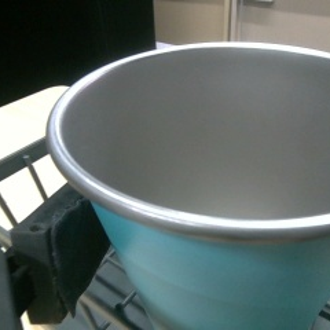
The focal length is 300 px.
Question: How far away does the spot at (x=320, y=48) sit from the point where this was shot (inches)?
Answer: approximately 49.1 in

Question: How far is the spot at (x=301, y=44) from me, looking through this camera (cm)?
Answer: approximately 128.2 cm

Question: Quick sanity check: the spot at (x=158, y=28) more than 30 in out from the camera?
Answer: yes

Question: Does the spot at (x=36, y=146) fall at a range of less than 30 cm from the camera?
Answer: yes

